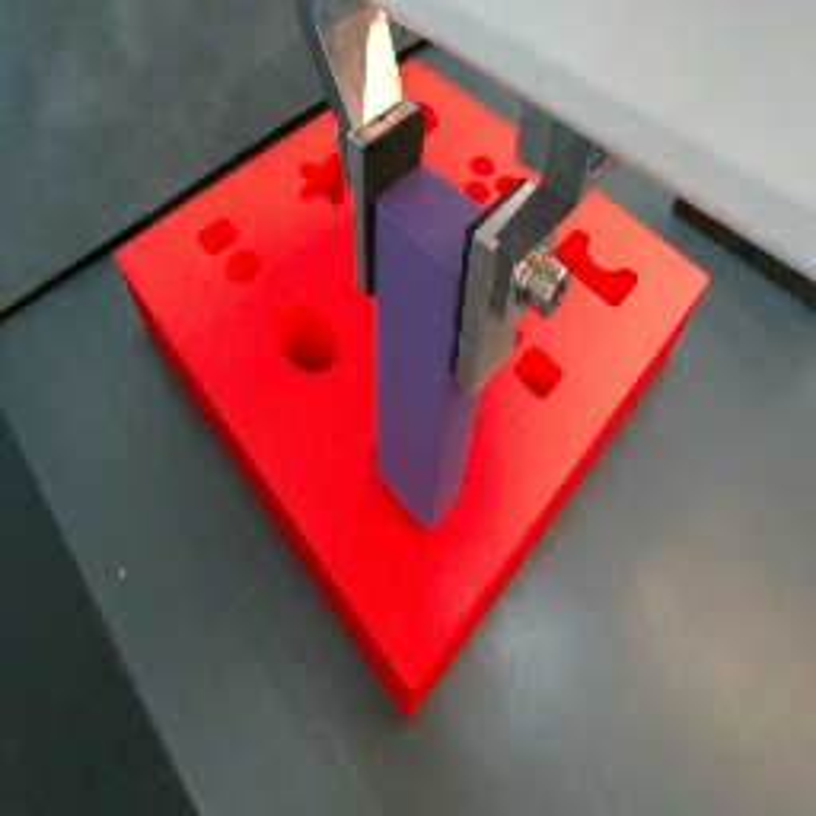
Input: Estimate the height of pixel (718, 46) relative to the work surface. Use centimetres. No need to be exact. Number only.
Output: 20
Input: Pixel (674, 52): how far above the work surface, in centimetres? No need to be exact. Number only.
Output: 20
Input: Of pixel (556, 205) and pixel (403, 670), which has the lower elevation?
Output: pixel (403, 670)
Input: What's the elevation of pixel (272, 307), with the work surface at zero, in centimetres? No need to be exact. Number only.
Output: 5
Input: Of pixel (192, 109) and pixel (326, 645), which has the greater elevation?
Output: pixel (192, 109)
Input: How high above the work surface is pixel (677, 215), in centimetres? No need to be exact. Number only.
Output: 0
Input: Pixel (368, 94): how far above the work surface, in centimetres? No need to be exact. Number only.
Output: 16
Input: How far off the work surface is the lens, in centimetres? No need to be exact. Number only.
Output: 23
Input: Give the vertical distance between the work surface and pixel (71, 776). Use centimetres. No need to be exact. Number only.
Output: 5
